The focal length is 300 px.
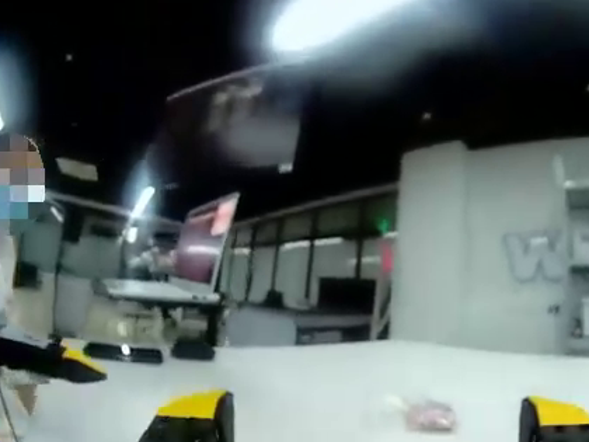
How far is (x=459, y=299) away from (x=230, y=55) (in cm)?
305.3

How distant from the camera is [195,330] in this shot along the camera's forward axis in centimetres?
294.4

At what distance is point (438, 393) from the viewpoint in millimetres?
413

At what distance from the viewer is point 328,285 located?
3.39 metres

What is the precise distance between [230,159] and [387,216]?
3407 millimetres

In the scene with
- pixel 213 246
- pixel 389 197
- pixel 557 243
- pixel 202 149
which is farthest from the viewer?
pixel 389 197

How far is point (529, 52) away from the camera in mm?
1580

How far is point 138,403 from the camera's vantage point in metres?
0.29

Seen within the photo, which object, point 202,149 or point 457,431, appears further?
point 202,149

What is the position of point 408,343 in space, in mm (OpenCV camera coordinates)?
(443, 486, 1047)

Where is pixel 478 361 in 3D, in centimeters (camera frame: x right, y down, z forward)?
(51.8, 40.3, 66.5)

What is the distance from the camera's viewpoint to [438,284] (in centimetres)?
249.4

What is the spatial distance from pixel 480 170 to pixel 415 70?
1.24 m

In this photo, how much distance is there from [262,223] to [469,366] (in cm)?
521.4

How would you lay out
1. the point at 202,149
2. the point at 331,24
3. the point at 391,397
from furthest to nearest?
the point at 331,24 → the point at 202,149 → the point at 391,397

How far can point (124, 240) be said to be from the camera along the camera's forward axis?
13.826ft

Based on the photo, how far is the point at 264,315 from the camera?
2.43 meters

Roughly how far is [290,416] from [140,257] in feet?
15.19

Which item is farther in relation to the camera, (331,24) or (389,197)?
(389,197)

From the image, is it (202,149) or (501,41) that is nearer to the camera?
(202,149)

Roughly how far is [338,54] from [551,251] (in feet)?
8.47

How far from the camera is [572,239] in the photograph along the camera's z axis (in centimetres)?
140.9

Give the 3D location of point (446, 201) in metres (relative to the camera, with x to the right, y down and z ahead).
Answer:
(1.485, -0.226, 2.668)
